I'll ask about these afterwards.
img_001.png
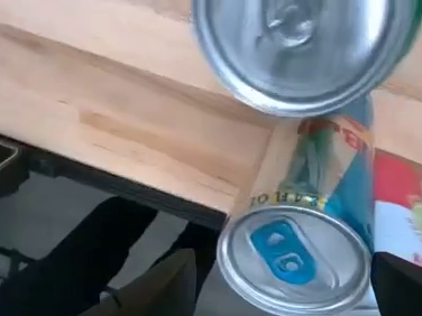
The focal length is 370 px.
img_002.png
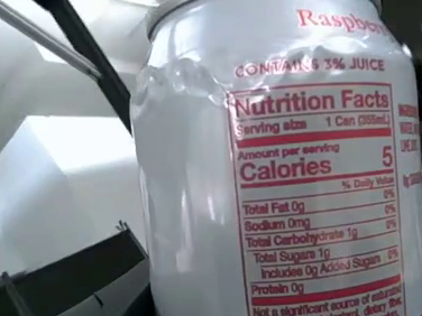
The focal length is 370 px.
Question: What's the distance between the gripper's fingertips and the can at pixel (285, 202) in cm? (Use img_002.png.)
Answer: 4.8

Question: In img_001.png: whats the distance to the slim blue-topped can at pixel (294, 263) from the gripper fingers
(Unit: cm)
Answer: 1.1

